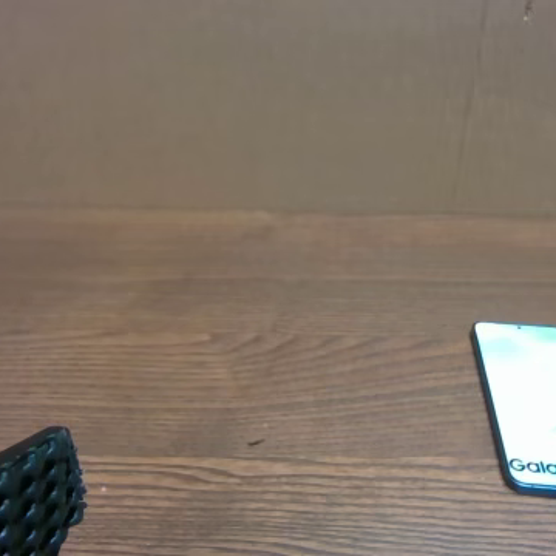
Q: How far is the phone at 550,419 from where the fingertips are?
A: About 27.5 centimetres.
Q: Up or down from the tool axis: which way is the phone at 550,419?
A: Down.
